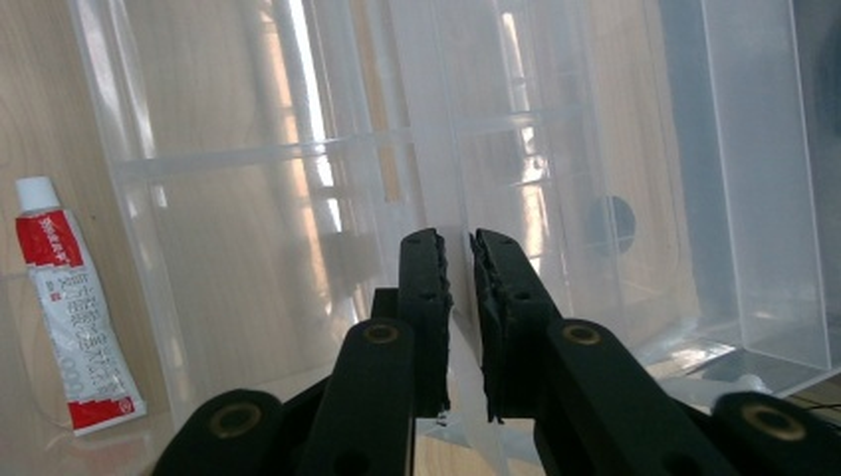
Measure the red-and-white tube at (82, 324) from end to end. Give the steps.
Physical size ~ 13.7 cm
Edges: (40, 177), (111, 425)
Size in pixels = sqrt((111 - 40)**2 + (425 - 177)**2) = 258 px
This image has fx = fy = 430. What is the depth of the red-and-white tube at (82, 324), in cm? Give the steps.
Distance from the camera = focal length * physical size / size in pixels = 430 * 13.7 / 258 = 22.8 cm
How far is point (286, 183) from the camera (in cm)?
27.0
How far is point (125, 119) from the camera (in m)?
0.240
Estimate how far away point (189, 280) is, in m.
0.251
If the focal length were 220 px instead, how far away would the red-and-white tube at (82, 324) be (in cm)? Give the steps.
Distance from the camera = focal length * physical size / size in pixels = 220 * 13.7 / 258 = 11.7 cm
